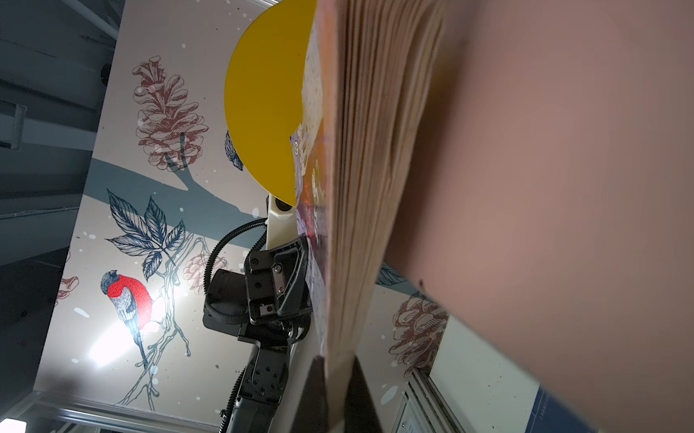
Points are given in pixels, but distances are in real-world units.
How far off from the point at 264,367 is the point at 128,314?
54.7 cm

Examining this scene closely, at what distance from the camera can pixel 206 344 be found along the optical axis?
0.699m

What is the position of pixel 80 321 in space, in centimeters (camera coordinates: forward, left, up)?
(64.2, 65.7, -24.3)

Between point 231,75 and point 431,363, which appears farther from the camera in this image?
point 431,363

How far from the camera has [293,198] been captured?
10.51 inches

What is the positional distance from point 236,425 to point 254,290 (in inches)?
7.70

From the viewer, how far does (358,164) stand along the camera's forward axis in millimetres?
70

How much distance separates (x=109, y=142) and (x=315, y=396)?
0.797 meters

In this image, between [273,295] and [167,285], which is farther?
[167,285]

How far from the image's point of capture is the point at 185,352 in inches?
27.25

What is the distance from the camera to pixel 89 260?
2.072 ft

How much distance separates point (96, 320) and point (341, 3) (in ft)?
2.955

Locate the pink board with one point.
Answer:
(577, 185)

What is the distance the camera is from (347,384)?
0.077m

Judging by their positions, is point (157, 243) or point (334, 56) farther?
point (157, 243)

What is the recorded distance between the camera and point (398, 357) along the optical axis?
781 millimetres

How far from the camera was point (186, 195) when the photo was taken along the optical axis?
652 millimetres

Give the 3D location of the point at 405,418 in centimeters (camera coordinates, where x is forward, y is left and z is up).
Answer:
(75.5, -15.7, -51.4)
